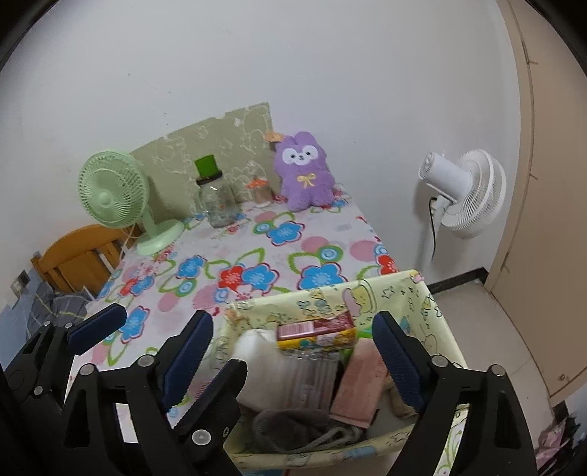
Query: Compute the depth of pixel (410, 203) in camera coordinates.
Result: 75.0 centimetres.
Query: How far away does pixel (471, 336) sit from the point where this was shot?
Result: 79.9 centimetres.
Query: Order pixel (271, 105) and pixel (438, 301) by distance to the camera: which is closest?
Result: Pixel (271, 105).
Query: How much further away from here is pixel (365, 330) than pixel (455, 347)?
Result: 10.5 centimetres.
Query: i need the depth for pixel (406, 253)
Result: 86.8 centimetres.
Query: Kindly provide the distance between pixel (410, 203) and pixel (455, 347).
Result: 72.3 centimetres.
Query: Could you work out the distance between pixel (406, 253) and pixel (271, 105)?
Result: 74.4 centimetres.
